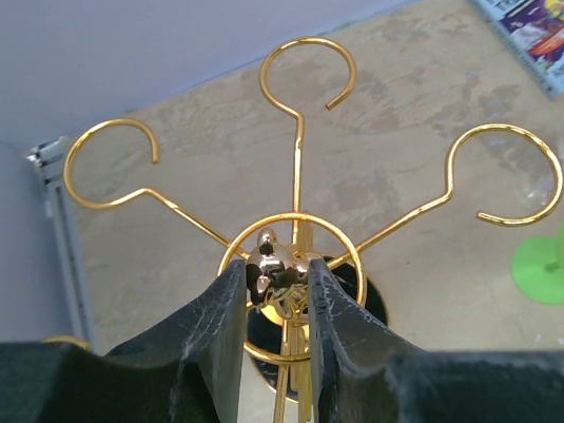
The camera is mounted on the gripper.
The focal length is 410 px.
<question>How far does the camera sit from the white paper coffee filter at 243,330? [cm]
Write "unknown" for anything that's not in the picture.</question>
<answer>unknown</answer>
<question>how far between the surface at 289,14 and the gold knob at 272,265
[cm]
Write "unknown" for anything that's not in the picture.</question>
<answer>48.6 centimetres</answer>
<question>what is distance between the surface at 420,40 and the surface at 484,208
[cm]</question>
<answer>25.1 centimetres</answer>
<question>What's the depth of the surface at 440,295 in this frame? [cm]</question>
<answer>44.7 centimetres</answer>
